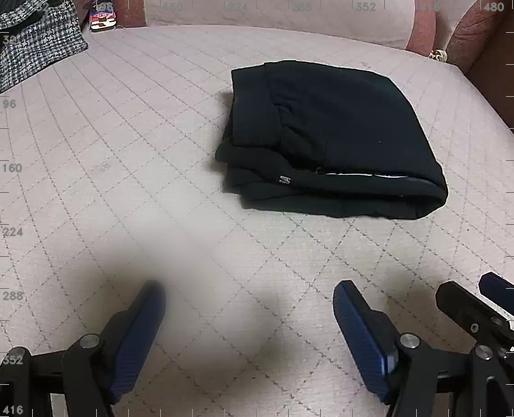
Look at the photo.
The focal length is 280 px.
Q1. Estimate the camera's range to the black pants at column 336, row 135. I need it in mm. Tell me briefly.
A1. About 212 millimetres from the camera.

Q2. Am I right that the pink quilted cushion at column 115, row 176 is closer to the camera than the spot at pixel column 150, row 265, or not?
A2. no

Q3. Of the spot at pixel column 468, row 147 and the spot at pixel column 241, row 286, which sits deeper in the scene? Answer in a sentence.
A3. The spot at pixel column 468, row 147 lies farther out.

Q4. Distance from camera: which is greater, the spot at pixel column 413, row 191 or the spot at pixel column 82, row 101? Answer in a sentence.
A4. The spot at pixel column 82, row 101 is the more distant one.

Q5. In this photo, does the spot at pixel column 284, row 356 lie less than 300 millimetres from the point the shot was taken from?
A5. yes

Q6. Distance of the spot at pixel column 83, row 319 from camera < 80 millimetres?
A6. no

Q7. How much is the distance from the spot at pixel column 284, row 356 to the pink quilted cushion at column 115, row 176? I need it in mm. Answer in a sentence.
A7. It's about 198 millimetres.

